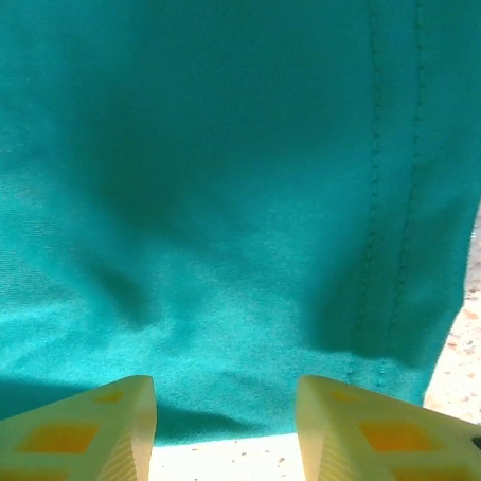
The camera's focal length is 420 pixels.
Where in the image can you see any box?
I don't see the box anywhere in the frame.
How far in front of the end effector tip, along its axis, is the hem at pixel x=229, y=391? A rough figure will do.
~2 cm
